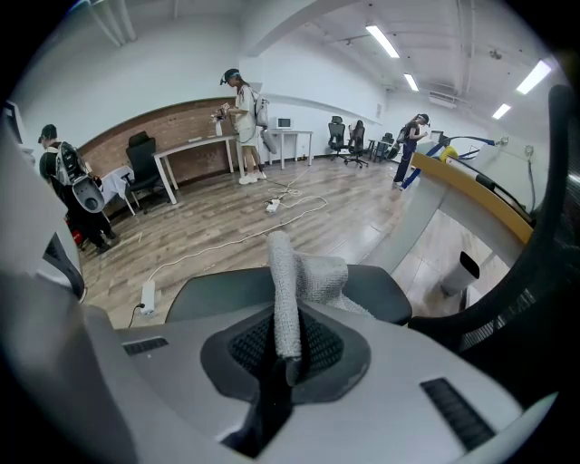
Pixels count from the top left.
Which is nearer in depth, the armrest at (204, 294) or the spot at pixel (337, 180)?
the armrest at (204, 294)

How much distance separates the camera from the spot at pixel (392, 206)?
1.60 metres

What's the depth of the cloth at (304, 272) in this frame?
0.12 metres

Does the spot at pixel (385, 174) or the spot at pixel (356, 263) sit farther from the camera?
the spot at pixel (385, 174)

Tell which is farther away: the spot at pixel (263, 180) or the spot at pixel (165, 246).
the spot at pixel (263, 180)

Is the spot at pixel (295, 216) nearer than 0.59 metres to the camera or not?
no

